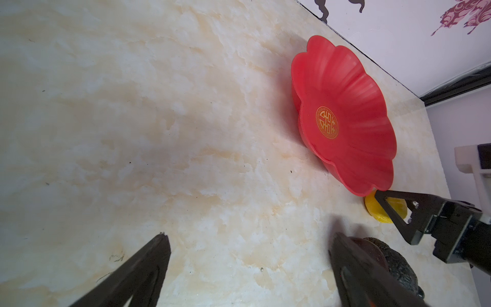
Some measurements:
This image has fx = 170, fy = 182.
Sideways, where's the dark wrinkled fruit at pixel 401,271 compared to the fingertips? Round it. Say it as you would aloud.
twenty-one centimetres right

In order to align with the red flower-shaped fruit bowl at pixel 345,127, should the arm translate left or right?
right

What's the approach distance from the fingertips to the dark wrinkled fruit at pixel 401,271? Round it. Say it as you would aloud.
seven centimetres

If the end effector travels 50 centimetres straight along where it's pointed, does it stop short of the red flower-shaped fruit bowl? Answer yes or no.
no

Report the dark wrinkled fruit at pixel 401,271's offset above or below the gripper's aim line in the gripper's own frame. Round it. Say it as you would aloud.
fifteen centimetres down

